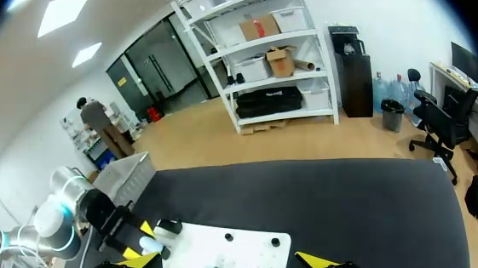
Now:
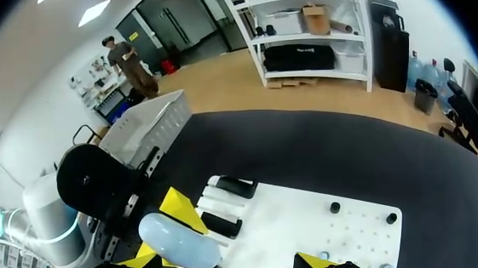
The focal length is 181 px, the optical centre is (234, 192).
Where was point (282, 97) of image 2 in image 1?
[252, 143]
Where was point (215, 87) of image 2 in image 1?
[195, 136]
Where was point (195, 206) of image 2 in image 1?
hidden
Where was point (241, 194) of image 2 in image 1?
[173, 232]
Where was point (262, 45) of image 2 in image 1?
[235, 93]
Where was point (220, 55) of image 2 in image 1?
[201, 103]
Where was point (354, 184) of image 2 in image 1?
[251, 220]
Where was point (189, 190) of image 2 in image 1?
hidden
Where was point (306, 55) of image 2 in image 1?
[274, 99]
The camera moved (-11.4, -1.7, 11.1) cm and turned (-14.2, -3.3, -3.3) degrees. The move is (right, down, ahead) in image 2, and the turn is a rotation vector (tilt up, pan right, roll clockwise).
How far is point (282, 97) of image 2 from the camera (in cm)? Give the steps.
Match in image 1: (252, 143)
Lens distortion: too large to triangulate
Estimated depth ~ 150.7 cm
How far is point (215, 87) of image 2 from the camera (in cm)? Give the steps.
Match in image 1: (195, 136)
Lens distortion: too large to triangulate
Estimated depth ~ 208.5 cm
